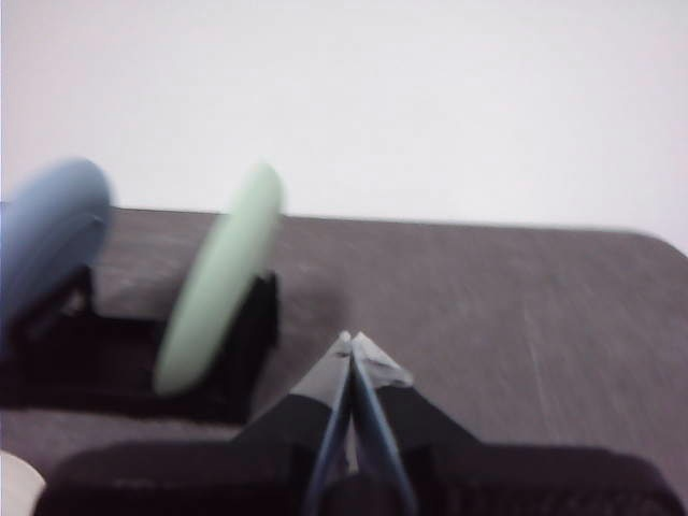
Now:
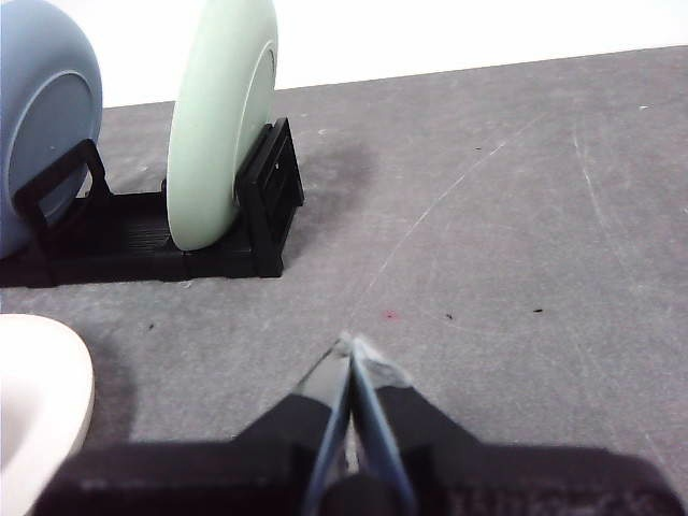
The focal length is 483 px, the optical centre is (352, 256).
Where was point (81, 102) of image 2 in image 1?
[88, 235]
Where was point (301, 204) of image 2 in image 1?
[275, 347]
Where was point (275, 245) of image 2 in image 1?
[247, 396]
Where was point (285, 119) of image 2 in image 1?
[273, 272]
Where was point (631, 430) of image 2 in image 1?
out of view
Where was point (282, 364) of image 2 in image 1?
out of view
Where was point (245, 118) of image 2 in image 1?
[241, 287]
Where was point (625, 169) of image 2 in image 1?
[569, 352]
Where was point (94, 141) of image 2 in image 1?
[90, 266]
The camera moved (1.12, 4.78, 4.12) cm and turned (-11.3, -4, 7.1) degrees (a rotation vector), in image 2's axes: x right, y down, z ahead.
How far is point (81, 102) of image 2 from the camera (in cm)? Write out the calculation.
In image 1: (88, 235)
Lens distortion: small
Without the rotation = (88, 235) rotated by (11.3, 4, -7.1) degrees = (119, 171)
Parallax in y = 171 - 102 = 69 px
Pixels from centre = 171 - 256 = -85 px
Depth = (focal length × move down - pixels from centre × move ahead) / parallax = (483 × 4.78 - (-85) × 4.12) / 69 = (2308.74 - (-350.2)) / 69 = 2658.94 / 69 = 38.5 cm
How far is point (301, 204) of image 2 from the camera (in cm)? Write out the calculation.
In image 1: (275, 347)
Lens distortion: small
Without the rotation = (275, 347) rotated by (11.3, 4, -7.1) degrees = (316, 257)
Parallax in y = 257 - 204 = 53 px
Pixels from centre = 257 - 256 = 1 px
Depth = (focal length × move down - pixels from centre × move ahead) / parallax = (483 × 4.78 - 1 × 4.12) / 53 = (2308.74 - 4.12) / 53 = 2304.62 / 53 = 43.5 cm
